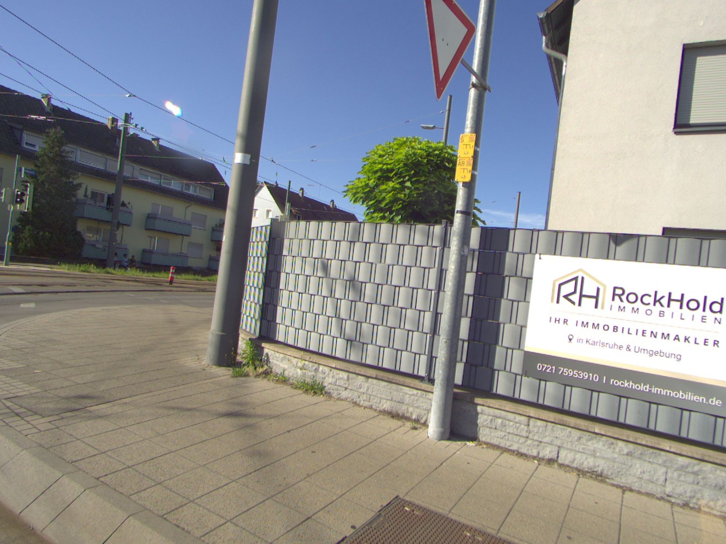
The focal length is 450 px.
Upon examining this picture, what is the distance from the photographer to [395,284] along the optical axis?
4460mm

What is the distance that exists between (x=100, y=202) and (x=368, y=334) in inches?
1517

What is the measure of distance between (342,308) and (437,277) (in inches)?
44.3

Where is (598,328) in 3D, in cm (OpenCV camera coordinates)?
(186, 43, 344)

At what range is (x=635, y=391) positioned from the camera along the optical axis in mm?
3255

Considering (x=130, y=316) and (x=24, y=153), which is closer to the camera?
(x=130, y=316)

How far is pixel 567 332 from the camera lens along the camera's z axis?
3577 millimetres

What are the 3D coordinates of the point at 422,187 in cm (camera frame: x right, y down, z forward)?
(82, -111, 611)

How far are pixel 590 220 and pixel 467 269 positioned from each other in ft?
16.1

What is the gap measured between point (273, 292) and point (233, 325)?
0.61m

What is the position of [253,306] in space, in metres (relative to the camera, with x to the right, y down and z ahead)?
(-1.47, 0.45, 6.14)

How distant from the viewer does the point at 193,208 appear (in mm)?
43755

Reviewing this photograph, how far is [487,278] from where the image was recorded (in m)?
3.95

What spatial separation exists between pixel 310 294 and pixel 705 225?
20.8 ft

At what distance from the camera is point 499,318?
12.6ft

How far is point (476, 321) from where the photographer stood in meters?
4.00

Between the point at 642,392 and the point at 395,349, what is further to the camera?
the point at 395,349

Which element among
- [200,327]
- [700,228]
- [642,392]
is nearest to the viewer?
[642,392]

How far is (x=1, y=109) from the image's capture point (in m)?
33.0

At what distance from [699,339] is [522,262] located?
1385mm

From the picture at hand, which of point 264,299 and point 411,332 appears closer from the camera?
point 411,332

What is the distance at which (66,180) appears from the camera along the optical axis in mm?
30411

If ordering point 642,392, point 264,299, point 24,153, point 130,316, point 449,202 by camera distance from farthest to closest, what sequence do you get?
point 24,153 > point 130,316 > point 449,202 > point 264,299 > point 642,392
